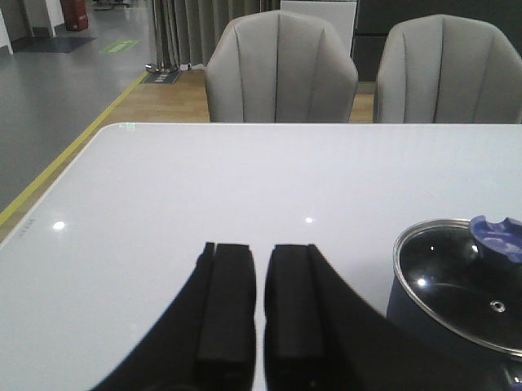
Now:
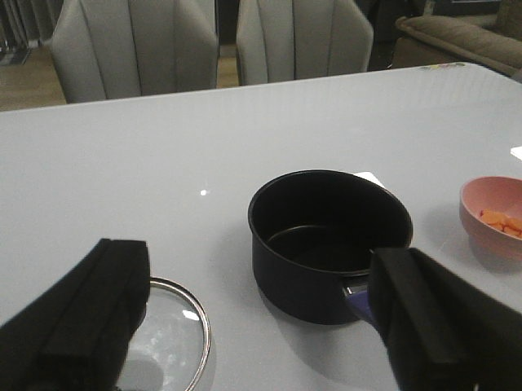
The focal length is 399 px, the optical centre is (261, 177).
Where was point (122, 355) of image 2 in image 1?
on the gripper
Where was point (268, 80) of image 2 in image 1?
[404, 120]
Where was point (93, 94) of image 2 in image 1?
[233, 116]
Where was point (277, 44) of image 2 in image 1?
[419, 85]
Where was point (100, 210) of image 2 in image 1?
[234, 226]
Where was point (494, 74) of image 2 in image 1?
out of view
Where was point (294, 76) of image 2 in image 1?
[434, 120]
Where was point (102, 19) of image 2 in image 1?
[253, 50]
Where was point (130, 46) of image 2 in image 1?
[272, 76]
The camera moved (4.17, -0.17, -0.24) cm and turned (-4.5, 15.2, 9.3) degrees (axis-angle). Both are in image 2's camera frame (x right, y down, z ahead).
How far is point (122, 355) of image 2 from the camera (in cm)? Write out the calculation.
Same point in image 1: it moves with the camera, so can't triangulate
Estimated depth ~ 8.7 cm
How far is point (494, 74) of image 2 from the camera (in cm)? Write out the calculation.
Same point in image 1: out of view, so can't triangulate
Estimated depth ~ 103.3 cm
